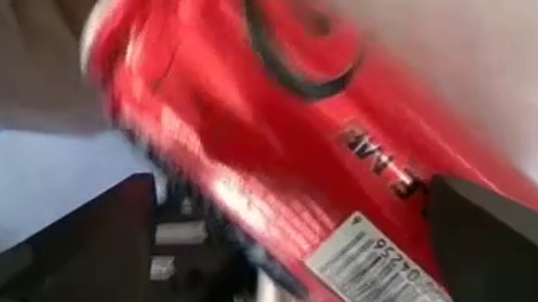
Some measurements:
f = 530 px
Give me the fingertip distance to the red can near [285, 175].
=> Something like 0.7 cm.
